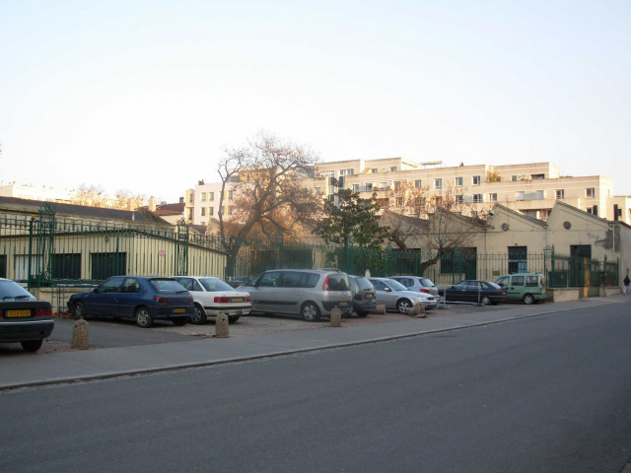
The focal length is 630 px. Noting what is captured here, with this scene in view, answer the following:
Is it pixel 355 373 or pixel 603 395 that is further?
pixel 355 373

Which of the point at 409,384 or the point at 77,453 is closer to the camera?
the point at 77,453

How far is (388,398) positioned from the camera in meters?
8.71

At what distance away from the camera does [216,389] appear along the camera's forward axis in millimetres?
9500

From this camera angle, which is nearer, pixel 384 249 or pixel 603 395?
pixel 603 395

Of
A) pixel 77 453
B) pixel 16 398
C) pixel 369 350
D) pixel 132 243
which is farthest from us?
pixel 132 243

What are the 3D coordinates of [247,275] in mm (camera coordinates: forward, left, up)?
(26922, 2874, -1657)

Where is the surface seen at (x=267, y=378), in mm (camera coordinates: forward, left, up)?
(10531, 796, -2371)

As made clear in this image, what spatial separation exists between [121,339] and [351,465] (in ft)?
35.8

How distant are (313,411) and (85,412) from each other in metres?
2.81

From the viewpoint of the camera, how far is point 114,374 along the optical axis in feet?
35.5

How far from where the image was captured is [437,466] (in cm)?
568

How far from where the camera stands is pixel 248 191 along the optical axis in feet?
169

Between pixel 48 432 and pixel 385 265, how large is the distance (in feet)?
101

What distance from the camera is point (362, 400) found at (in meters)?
8.57

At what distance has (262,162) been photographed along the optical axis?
50.0 m

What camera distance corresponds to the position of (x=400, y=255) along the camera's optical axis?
37031 millimetres

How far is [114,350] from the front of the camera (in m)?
13.6

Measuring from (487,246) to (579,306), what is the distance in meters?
18.7

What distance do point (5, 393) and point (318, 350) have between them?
7.35 meters

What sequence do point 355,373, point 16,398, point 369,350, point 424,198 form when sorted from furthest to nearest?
point 424,198
point 369,350
point 355,373
point 16,398

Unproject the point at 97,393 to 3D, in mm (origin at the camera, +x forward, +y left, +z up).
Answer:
(9172, 3166, -2279)

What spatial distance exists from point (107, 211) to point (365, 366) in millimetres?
50804
